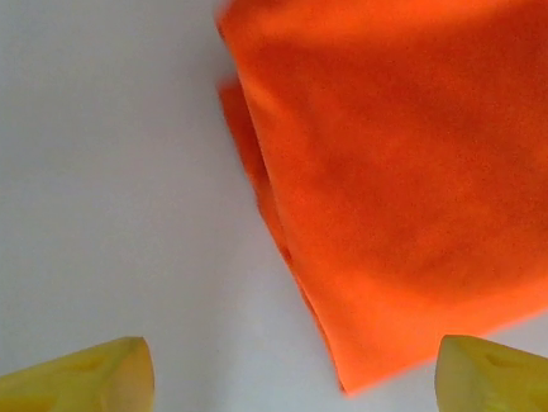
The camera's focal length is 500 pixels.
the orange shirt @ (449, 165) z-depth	22.8 centimeters.
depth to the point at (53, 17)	26.7 centimeters.
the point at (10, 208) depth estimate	26.0 centimeters.
